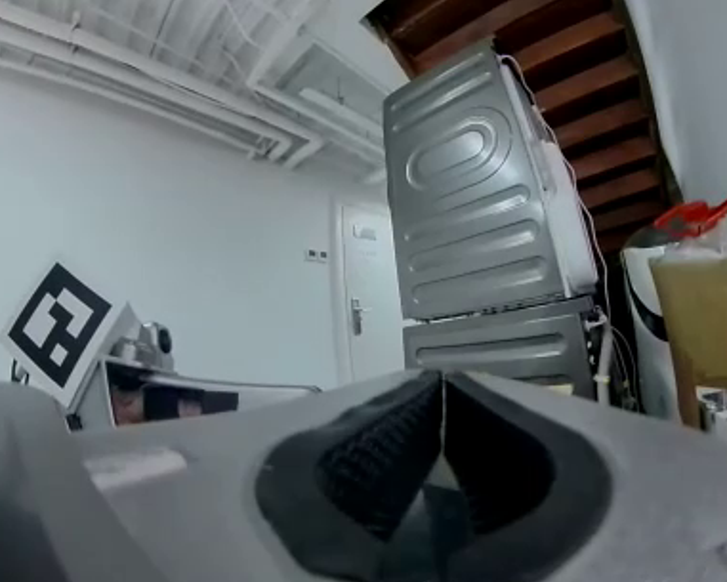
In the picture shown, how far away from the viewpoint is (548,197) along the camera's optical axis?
0.576 meters

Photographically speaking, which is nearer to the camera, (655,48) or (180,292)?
(655,48)

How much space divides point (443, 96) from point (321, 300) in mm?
1956

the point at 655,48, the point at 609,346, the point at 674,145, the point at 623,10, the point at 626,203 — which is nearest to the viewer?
the point at 609,346

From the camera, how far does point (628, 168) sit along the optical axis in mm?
1331

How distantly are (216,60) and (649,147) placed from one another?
304.2 cm

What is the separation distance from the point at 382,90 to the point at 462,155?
1372 millimetres

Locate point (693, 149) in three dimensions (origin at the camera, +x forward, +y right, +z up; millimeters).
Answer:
(809, 1838, 712)

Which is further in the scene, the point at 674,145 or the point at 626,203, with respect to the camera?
the point at 626,203

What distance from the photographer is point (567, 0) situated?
2.366 ft

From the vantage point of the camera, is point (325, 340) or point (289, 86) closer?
point (289, 86)

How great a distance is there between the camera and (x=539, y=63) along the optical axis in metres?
1.046

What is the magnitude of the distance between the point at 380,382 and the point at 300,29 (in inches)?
70.92

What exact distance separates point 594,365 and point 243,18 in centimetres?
232.3

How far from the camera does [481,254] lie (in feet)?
2.231

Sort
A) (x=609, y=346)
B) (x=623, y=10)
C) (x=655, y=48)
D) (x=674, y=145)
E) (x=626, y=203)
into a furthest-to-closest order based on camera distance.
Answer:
(x=626, y=203) → (x=674, y=145) → (x=655, y=48) → (x=623, y=10) → (x=609, y=346)

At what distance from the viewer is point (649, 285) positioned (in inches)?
32.14

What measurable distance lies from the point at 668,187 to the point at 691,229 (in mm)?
1827

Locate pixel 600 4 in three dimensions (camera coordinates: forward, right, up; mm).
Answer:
(672, 1148, 1448)

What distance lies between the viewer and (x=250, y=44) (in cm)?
147.5

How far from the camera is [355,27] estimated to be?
1.179 m

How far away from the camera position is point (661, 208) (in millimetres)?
1395

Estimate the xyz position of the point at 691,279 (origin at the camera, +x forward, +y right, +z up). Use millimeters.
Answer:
(265, 489, -14)
